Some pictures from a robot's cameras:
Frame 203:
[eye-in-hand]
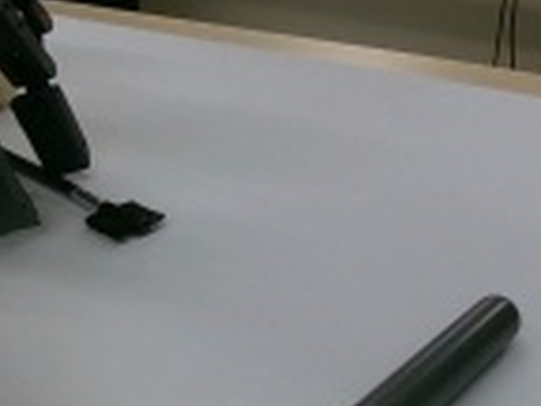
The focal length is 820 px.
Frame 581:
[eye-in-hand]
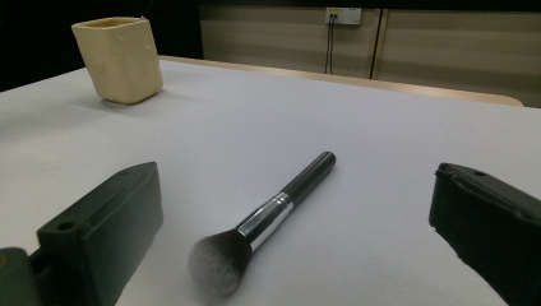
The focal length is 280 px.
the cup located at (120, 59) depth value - 15 in
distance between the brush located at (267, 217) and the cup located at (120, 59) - 12 in
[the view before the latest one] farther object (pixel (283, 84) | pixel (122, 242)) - pixel (283, 84)
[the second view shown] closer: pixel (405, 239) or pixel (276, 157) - pixel (405, 239)
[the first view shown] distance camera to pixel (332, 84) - 19 in
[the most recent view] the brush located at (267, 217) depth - 8 in
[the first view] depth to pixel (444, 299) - 11 in
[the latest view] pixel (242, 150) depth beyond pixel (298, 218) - 3 in
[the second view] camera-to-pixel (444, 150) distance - 11 in
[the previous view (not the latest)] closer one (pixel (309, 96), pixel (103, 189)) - pixel (103, 189)
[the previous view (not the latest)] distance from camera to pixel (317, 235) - 13 in
